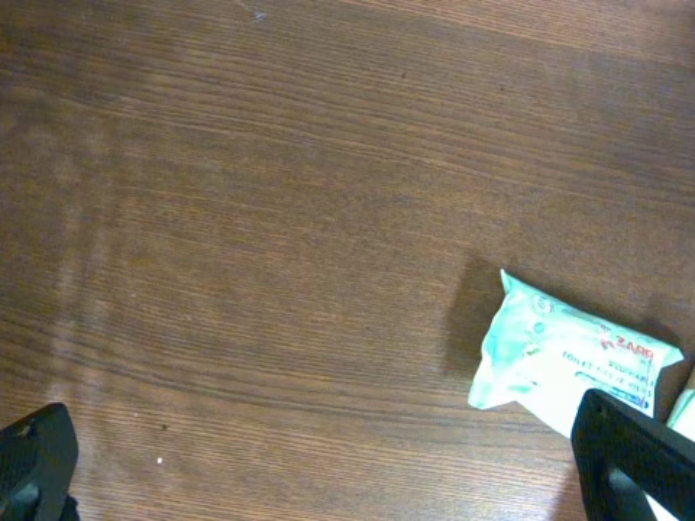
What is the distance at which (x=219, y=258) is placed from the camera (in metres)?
0.287

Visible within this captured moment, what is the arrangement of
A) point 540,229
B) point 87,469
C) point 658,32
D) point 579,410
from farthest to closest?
point 658,32
point 540,229
point 87,469
point 579,410

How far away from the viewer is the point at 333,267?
0.295 meters

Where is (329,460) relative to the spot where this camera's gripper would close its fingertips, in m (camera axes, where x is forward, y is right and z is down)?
(0.186, -0.003, 0.086)

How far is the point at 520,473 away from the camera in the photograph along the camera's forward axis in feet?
0.968

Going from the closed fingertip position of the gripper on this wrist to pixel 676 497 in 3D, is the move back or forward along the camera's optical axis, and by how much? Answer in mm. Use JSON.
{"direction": "back", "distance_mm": 28}

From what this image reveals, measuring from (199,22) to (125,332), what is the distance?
0.677 feet

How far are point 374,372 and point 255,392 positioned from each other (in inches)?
2.88

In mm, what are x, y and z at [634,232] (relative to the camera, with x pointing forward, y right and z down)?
(324, 190, -19)

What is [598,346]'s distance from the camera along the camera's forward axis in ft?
0.911

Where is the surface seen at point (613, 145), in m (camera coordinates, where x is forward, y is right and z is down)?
(0.330, 0.179, -0.078)

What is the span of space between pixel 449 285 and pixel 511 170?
8.9cm

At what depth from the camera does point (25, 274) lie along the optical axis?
270 mm

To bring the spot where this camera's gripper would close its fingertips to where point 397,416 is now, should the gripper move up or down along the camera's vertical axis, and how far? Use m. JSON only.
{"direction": "down", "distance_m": 0.061}

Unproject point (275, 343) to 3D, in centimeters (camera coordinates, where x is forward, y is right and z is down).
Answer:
(28.5, -4.4, 5.1)

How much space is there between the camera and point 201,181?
29.1 cm

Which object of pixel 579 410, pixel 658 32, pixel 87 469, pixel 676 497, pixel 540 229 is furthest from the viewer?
pixel 658 32

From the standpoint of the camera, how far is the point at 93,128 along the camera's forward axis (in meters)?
0.286

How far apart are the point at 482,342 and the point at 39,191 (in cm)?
28.3

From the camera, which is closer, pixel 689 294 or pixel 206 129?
pixel 206 129

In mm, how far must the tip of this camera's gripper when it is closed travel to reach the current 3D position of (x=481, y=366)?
203

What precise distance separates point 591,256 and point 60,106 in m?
0.357

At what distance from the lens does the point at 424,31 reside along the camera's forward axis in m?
0.323

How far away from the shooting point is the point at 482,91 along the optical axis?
0.323 metres

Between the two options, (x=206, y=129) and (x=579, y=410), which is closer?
(x=579, y=410)

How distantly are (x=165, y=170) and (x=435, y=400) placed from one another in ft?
0.725
